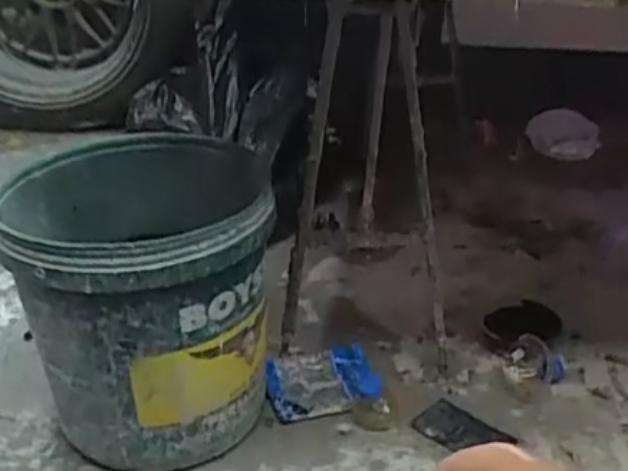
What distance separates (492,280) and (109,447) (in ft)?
2.273

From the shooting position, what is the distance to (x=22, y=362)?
120.6cm

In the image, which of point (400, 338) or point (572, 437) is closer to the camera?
point (572, 437)

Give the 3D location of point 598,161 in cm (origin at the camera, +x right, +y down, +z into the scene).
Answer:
(57.8, -15.0, 163.4)

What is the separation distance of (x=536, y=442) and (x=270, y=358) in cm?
37.9

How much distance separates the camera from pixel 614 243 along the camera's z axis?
1.375 m

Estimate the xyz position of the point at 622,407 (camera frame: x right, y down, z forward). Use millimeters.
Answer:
(403, 224, 1043)

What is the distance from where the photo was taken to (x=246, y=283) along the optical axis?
923 mm

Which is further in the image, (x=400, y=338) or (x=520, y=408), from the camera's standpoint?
(x=400, y=338)

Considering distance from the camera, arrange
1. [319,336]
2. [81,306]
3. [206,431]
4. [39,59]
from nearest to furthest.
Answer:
[81,306] → [206,431] → [319,336] → [39,59]

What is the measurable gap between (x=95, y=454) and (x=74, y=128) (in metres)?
1.361

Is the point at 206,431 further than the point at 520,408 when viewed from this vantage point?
No

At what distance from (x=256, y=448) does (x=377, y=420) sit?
0.157m

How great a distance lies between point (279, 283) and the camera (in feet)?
4.386

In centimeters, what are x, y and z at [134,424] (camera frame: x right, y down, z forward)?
(-20.3, 21.4, 92.0)

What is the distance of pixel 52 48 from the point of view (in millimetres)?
2225

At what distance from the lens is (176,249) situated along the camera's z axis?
32.32 inches

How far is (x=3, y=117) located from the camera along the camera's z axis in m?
2.189

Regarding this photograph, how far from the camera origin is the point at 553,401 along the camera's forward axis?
1.061 meters

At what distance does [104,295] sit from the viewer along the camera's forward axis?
0.826 metres

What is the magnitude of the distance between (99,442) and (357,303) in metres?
0.485

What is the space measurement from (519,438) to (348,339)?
29.2 cm

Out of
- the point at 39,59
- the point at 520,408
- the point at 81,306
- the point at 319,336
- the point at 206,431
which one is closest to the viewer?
the point at 81,306
